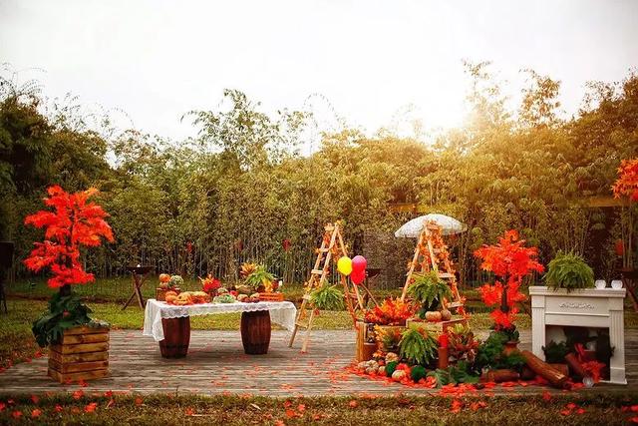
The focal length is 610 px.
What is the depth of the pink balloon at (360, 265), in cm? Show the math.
Edges: (359, 255), (359, 271)
Actual span ≈ 19.3 cm
Span in the image = 271 − 255 = 16 px
Distance = focal length × actual span / span in the image = 610 × 19.3 / 16 = 735.8 cm
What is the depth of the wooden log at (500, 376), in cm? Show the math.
Edges: (480, 377), (520, 375)
Actual span ≈ 38.0 cm
Span in the image = √((520 − 480)² + (377 − 375)²) = 40 px
Distance = focal length × actual span / span in the image = 610 × 38.0 / 40 = 579.5 cm
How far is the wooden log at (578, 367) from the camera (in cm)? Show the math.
Edges: (568, 353), (583, 378)
Actual span ≈ 27.6 cm
Span in the image = √((583 − 568)² + (378 − 353)²) = 29 px
Distance = focal length × actual span / span in the image = 610 × 27.6 / 29 = 580.6 cm
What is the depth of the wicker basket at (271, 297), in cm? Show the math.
Edges: (258, 296), (283, 296)
Actual span ≈ 31.3 cm
Span in the image = 283 − 258 = 25 px
Distance = focal length × actual span / span in the image = 610 × 31.3 / 25 = 763.7 cm
